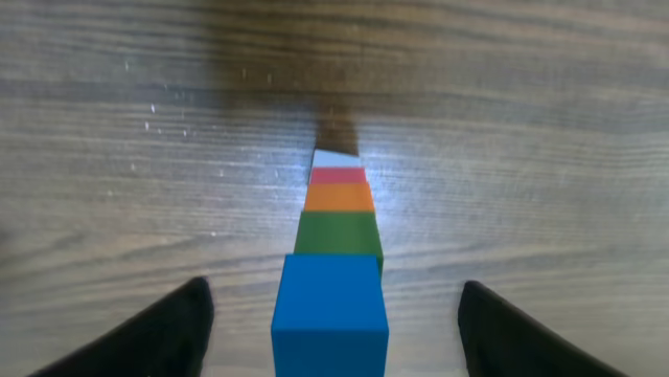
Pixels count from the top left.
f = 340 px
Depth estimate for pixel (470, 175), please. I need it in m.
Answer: about 0.197m
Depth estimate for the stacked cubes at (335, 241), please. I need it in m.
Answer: about 0.103m
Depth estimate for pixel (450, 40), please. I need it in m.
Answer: about 0.168m
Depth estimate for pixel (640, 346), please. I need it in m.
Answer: about 0.253m
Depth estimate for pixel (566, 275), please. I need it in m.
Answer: about 0.226m
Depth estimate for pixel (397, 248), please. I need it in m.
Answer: about 0.218m
